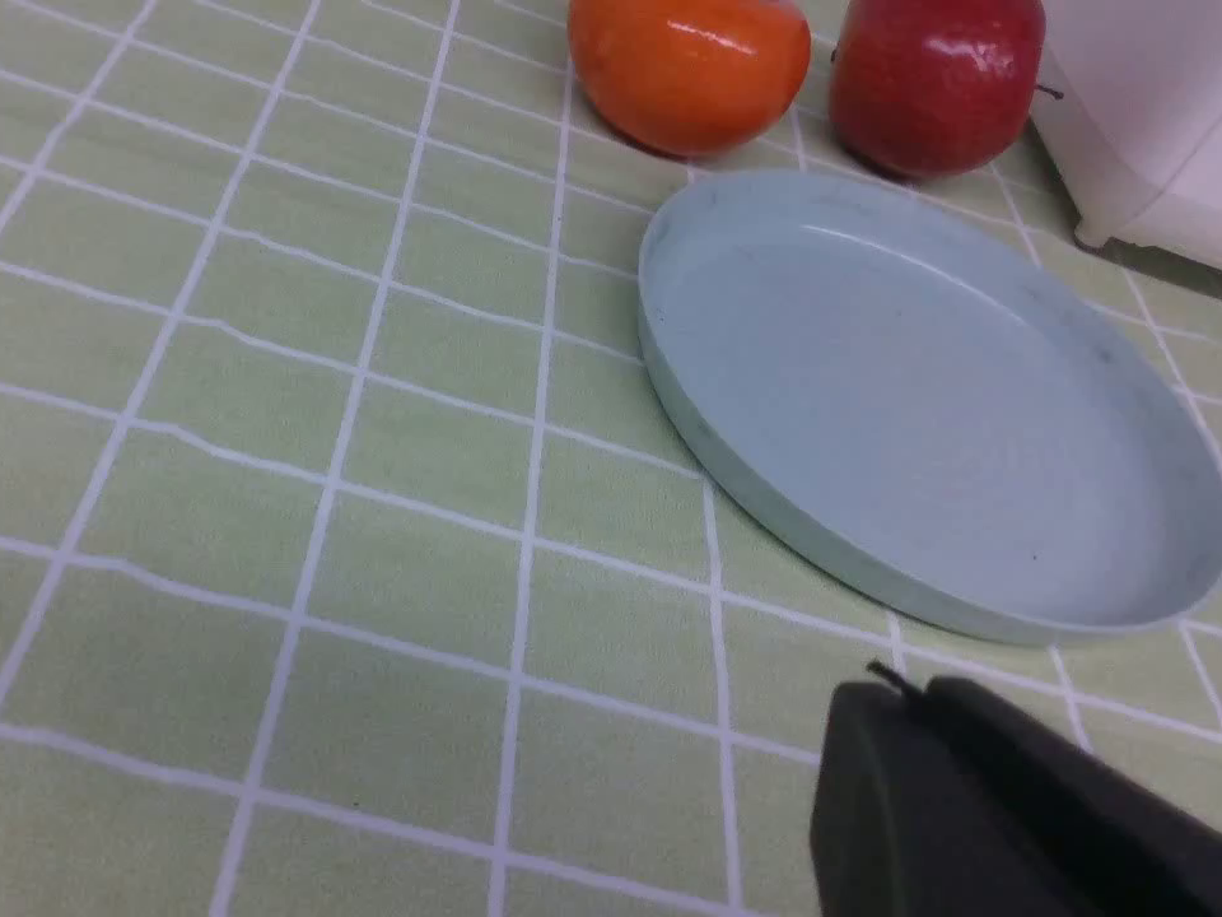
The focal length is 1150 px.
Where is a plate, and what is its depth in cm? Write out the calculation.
Location: (694, 381)
Edges: (643, 238), (1209, 592)
Apparent size = √((1209 − 643)² + (592 − 238)²) = 668 px
Physical size ≈ 18.4 cm
Depth = focal length × physical size / apparent size = 1150 × 18.4 / 668 = 31.7 cm
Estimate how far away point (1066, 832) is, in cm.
8.9
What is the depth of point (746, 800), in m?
0.241
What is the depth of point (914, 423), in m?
0.345
